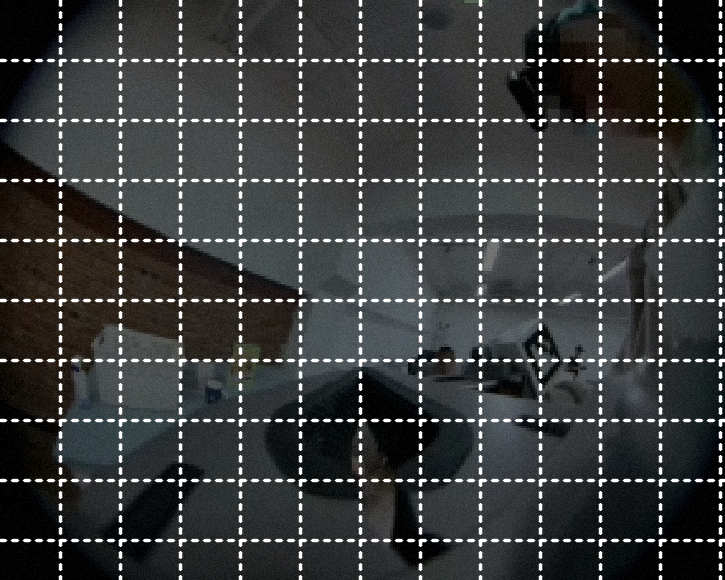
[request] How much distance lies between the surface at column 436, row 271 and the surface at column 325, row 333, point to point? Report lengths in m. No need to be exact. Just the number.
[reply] 4.0
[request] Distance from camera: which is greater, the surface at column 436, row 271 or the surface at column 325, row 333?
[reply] surface at column 436, row 271
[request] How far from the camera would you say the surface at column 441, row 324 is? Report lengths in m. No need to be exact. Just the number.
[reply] 6.2
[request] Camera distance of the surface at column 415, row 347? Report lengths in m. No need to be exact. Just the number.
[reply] 4.9
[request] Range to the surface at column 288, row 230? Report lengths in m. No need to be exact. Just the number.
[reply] 1.2
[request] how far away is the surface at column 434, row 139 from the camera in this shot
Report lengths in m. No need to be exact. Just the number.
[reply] 1.4
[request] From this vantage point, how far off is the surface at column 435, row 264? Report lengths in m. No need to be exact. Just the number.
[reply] 4.2
